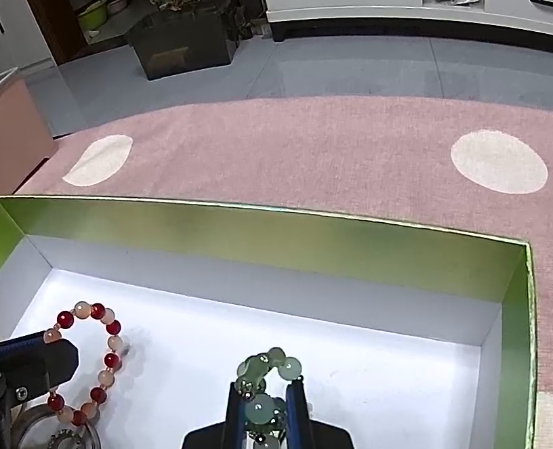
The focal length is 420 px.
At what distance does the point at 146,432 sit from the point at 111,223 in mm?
102

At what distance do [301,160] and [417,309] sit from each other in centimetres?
15.7

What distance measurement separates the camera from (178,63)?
5.092 ft

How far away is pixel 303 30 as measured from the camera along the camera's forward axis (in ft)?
5.17

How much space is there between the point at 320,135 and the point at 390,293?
17.5 cm

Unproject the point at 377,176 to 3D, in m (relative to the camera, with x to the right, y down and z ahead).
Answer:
(0.065, -0.032, 0.267)

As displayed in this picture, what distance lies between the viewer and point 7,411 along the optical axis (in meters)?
0.10

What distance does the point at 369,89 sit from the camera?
1230 millimetres

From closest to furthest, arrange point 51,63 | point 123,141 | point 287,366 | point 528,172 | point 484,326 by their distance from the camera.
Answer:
point 287,366, point 484,326, point 528,172, point 123,141, point 51,63

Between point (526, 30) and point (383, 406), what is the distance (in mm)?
1708

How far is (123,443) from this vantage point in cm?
16.7

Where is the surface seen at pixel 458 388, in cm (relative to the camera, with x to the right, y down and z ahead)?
(8.0, 6.9, 15.9)

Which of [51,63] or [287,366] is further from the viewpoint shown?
[51,63]

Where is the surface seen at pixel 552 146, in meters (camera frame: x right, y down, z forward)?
(0.208, -0.067, 0.264)

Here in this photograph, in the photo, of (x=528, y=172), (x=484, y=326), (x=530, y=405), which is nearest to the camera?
(x=530, y=405)

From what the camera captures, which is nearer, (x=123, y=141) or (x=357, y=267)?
(x=357, y=267)

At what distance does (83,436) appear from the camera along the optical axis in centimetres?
16.9

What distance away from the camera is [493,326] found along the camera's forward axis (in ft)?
0.50

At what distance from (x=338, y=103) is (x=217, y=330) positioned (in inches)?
8.16

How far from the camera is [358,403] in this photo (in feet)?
0.54

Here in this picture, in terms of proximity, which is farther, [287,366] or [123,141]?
[123,141]

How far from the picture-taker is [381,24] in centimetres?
148.2

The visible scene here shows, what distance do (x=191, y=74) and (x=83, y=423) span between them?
1547mm
